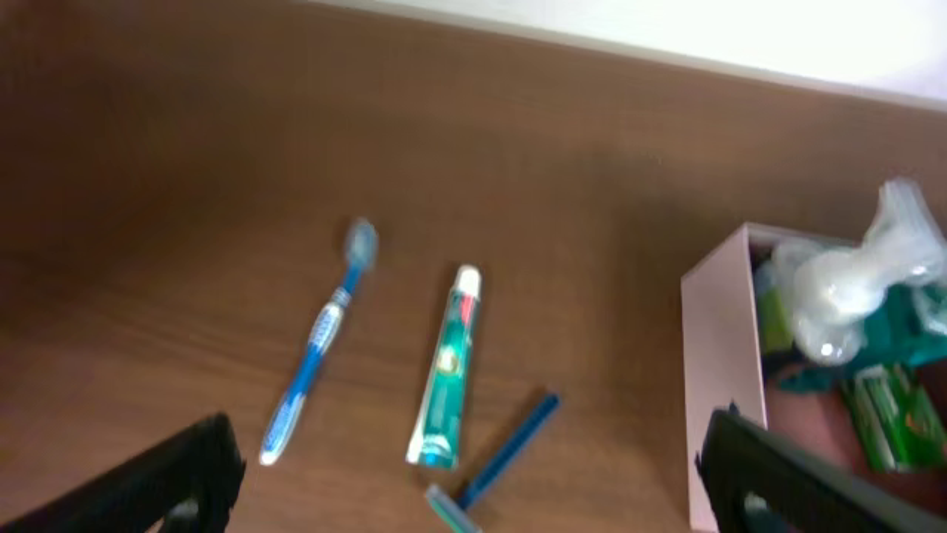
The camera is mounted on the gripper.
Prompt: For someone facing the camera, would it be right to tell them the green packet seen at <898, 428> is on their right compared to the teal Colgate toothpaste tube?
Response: no

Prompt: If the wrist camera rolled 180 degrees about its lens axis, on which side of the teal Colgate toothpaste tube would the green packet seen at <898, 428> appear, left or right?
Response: left

